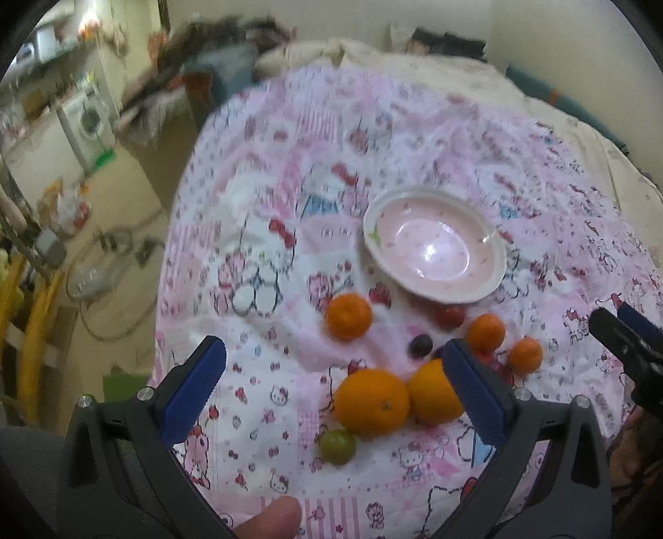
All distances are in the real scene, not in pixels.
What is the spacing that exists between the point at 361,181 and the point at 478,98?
2.831ft

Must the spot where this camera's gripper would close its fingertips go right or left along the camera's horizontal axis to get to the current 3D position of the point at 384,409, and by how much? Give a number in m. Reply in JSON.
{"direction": "right", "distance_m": 0.039}

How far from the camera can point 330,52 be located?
2.382ft

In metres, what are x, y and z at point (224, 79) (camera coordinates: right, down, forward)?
(-0.203, -0.350, 0.353)

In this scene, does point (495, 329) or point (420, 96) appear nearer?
point (495, 329)

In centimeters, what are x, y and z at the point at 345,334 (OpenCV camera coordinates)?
(1.2, 6.5, 23.6)

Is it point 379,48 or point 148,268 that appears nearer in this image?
point 148,268

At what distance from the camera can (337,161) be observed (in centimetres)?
42.0

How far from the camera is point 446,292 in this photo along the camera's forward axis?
27.7cm

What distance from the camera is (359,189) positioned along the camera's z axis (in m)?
0.376

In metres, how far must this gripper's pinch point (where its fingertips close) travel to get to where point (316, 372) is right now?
0.116

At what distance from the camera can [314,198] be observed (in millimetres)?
352

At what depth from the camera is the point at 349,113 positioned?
0.495 metres

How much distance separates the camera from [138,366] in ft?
2.140

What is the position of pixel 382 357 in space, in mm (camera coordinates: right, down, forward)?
(49, 90, 240)

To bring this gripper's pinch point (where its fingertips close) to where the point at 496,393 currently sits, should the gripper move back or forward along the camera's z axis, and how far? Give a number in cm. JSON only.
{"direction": "back", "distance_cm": 6.9}

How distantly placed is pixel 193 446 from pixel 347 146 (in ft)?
1.712

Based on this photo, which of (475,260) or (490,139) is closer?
(475,260)

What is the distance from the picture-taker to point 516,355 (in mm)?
216

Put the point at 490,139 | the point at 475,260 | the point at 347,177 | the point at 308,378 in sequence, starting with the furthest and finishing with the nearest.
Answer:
the point at 490,139, the point at 347,177, the point at 475,260, the point at 308,378

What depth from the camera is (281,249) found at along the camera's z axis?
28.9 centimetres

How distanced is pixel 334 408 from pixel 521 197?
0.476 meters

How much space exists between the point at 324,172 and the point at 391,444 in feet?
1.251

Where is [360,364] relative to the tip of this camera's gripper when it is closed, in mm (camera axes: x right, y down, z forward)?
(27, 60, 103)

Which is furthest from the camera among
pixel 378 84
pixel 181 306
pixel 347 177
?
pixel 378 84

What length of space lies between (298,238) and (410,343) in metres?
0.180

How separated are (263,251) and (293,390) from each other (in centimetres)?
15.4
